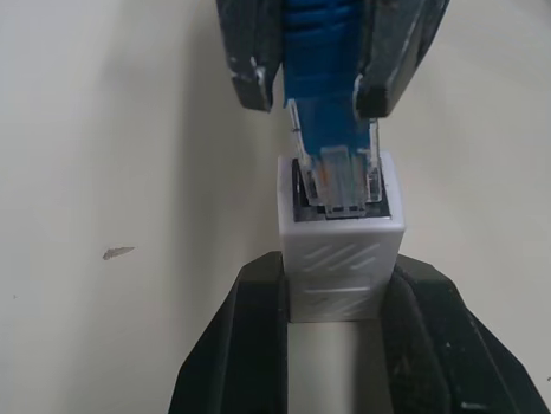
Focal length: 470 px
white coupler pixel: (342, 252)
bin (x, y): No bin in this image
